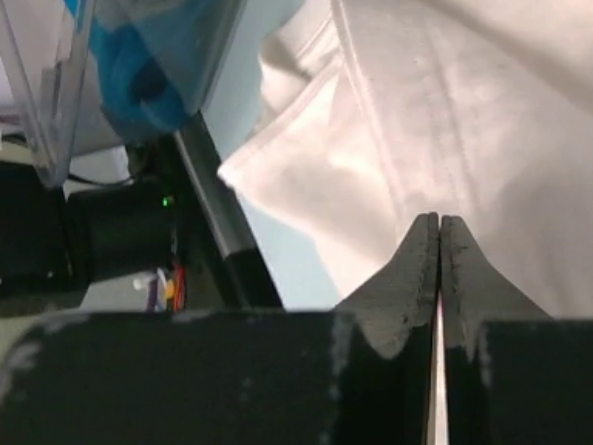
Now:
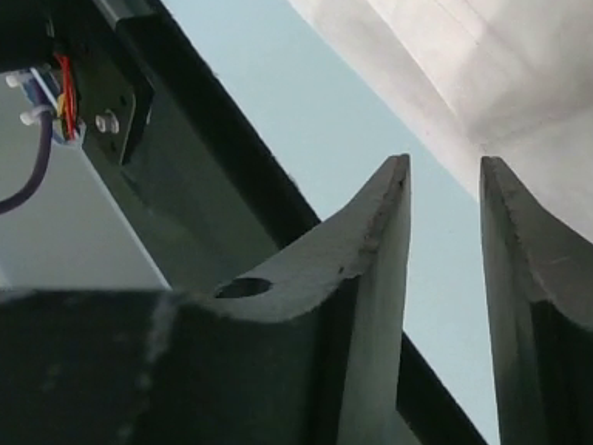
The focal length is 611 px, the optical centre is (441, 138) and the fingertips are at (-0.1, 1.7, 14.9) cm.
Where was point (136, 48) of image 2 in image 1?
[237, 281]
